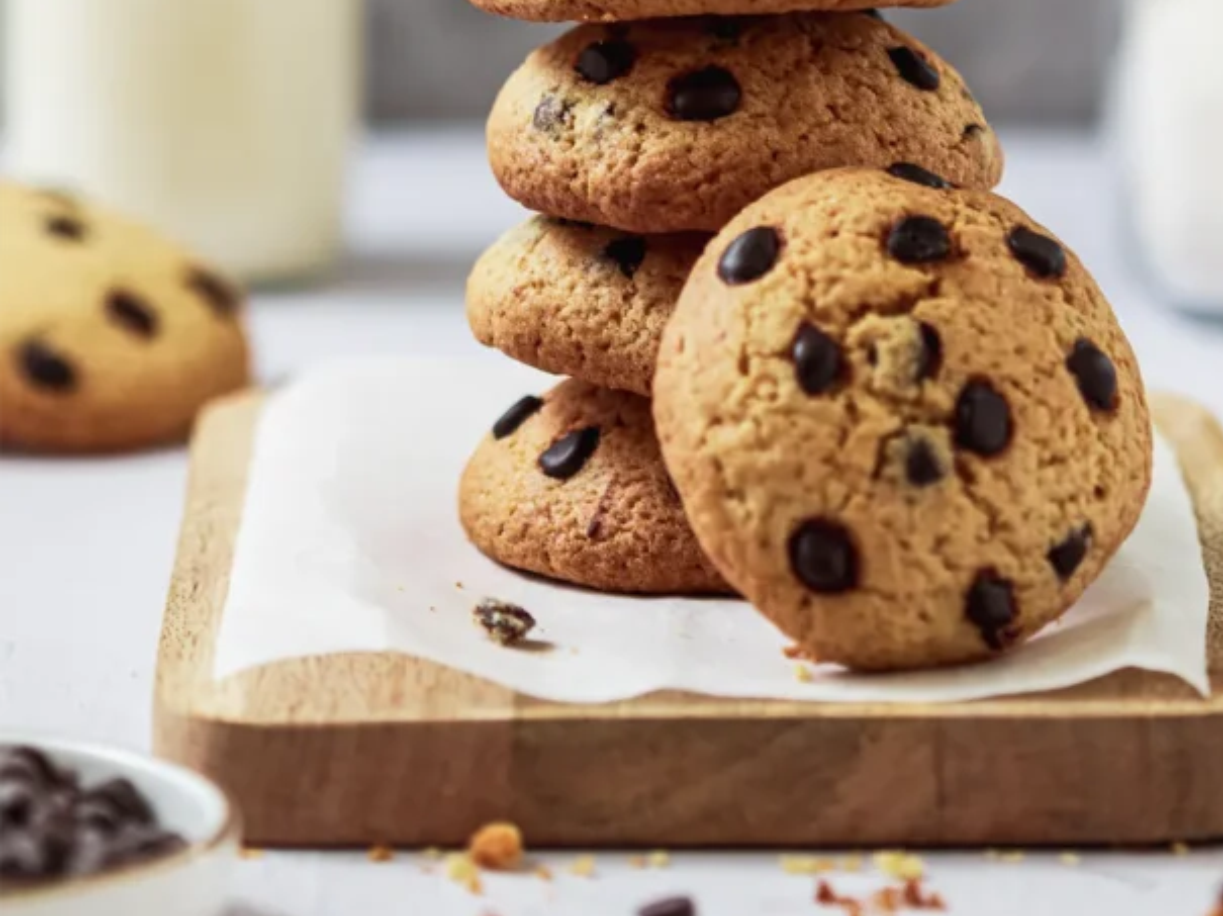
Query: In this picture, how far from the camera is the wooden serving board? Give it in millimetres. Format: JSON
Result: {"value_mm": 490}
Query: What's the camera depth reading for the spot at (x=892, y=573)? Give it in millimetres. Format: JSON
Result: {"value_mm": 496}
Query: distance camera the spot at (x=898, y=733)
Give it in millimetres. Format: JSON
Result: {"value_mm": 489}
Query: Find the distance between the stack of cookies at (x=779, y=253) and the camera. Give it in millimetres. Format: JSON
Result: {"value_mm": 504}
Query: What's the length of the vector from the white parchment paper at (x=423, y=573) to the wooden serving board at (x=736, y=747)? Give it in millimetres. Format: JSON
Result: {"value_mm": 67}
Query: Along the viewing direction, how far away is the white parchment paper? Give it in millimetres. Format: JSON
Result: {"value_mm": 542}
